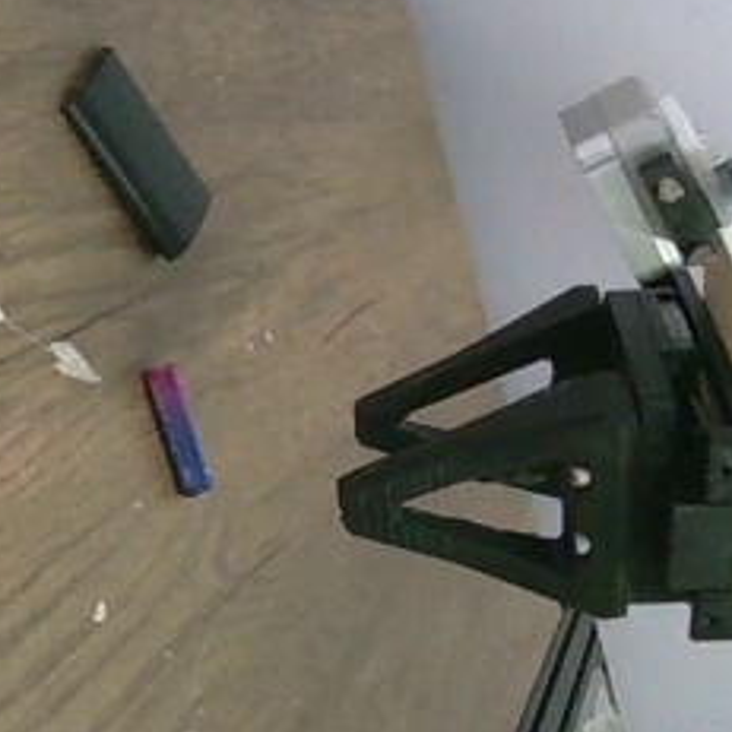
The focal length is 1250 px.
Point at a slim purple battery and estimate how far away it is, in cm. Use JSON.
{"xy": [160, 381], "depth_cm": 39.4}
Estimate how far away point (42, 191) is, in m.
0.36
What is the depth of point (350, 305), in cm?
56.0
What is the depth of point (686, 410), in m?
0.31
